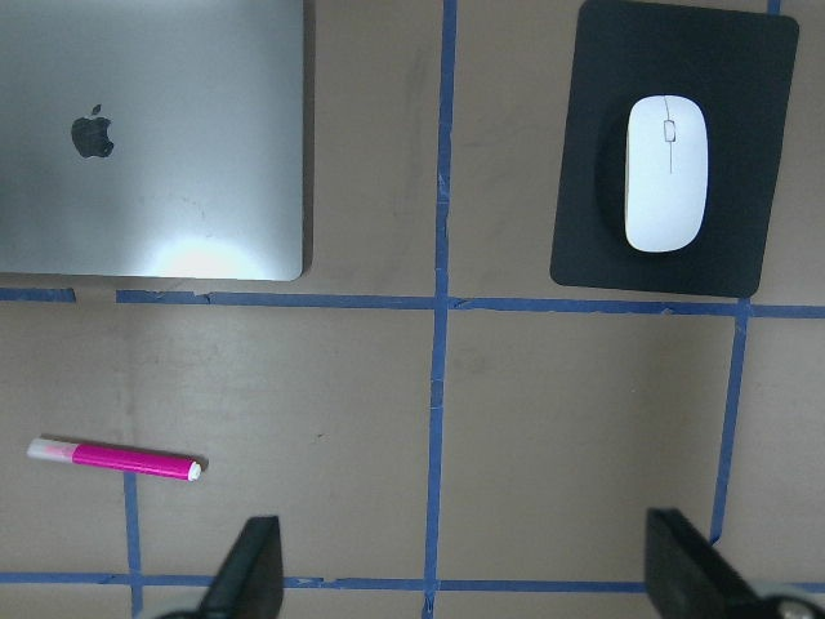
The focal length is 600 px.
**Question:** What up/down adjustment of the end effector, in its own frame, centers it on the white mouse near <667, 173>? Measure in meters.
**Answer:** Move 0.130 m up.

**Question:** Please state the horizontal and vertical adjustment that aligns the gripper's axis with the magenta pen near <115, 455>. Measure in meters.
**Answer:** Move the gripper 0.251 m left and 0.086 m down.

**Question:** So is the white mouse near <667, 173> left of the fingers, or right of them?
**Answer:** From what I can see, right.

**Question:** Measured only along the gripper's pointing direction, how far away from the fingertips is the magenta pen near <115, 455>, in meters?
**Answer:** About 0.306 m, forward only.

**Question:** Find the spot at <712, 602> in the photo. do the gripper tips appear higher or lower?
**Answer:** The gripper tips are higher in the photo.

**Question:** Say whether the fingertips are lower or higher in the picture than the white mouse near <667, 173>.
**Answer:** The fingertips are lower in the picture.

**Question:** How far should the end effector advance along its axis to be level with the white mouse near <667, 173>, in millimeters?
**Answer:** 276 mm along the approach axis.

